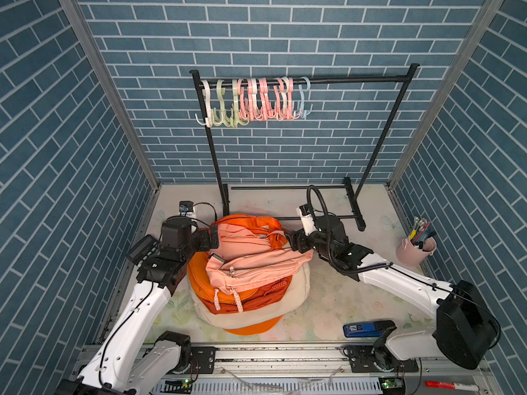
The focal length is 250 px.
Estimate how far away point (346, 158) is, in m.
1.149
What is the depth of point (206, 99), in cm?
71.3
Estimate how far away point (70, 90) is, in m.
0.725
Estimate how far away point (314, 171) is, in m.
1.223
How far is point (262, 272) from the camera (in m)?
0.692
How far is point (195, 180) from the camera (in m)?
1.265
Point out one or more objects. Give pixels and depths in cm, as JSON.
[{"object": "white plastic hook", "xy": [207, 122], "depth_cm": 72.3}, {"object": "blue black stapler", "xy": [364, 328], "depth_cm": 77.4}, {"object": "black calculator", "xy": [146, 252], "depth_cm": 96.4}]
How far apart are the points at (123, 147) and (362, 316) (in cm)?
110.5
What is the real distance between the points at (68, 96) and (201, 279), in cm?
65.5
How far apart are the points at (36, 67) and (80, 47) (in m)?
0.215
